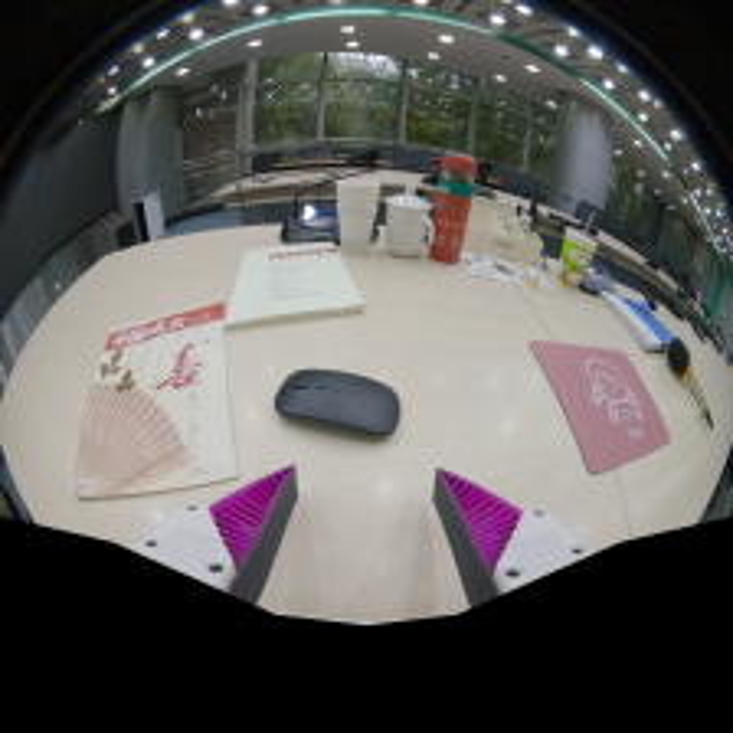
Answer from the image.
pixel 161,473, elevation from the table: 0 mm
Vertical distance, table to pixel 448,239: 53 mm
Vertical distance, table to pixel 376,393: 17 mm
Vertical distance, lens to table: 212 mm
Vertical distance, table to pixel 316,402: 17 mm
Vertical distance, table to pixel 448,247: 36 mm
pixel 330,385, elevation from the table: 19 mm
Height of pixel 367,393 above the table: 18 mm
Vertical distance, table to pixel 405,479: 0 mm
